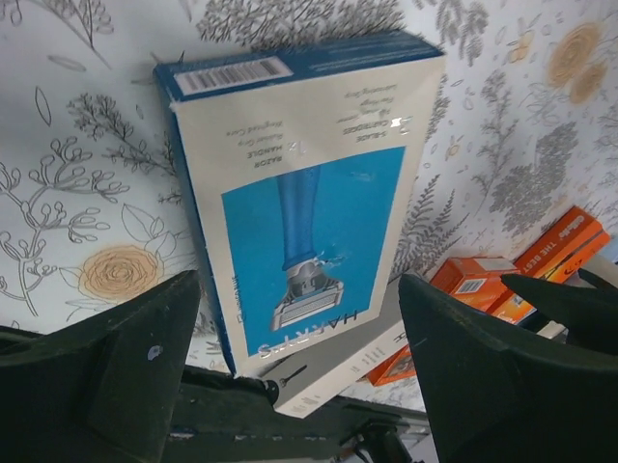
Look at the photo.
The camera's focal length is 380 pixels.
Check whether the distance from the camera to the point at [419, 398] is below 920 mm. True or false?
true
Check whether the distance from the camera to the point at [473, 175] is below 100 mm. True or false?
false
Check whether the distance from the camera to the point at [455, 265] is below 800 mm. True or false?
true
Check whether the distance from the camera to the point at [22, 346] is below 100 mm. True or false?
true
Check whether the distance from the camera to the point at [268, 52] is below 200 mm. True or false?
true
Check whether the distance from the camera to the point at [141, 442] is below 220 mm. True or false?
true
